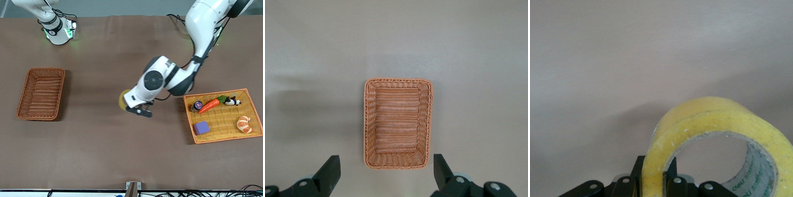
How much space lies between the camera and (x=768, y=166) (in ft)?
0.485

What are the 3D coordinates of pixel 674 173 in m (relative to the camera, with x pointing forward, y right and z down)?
(0.132, 0.010, 0.055)

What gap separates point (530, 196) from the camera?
11.20 inches

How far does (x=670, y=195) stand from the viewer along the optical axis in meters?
0.103

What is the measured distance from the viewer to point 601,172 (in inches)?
11.52

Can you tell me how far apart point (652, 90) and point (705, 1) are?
0.153 m

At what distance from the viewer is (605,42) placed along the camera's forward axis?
265mm

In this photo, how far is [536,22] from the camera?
25.1cm

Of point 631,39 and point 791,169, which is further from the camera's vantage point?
point 631,39

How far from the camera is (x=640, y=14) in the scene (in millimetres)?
264

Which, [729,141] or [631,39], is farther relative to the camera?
[729,141]

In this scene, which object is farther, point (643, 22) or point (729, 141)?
point (729, 141)

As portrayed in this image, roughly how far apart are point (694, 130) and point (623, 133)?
174mm

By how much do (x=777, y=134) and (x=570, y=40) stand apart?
0.269 metres

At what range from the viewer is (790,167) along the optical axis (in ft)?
0.443

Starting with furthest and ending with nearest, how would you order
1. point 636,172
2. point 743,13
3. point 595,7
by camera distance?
point 743,13
point 595,7
point 636,172

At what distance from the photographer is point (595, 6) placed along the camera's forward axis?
0.840ft

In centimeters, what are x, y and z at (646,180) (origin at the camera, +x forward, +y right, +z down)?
(13.5, -1.1, 6.1)

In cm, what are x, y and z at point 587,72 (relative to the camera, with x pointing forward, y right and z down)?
(26.8, -10.6, -3.8)

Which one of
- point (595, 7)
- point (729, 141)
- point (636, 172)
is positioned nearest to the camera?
point (636, 172)

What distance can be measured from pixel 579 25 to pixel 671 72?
143 mm

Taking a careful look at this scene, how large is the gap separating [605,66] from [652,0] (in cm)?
11.5
